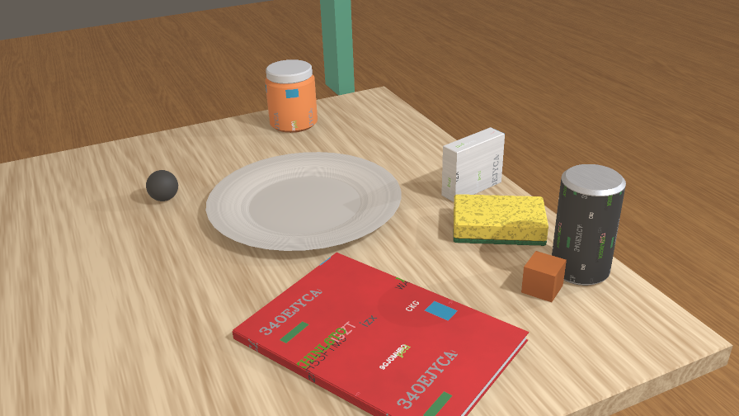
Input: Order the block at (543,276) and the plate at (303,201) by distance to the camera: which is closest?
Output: block
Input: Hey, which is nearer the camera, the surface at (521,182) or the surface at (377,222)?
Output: surface at (377,222)
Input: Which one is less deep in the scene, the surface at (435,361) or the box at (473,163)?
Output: surface at (435,361)
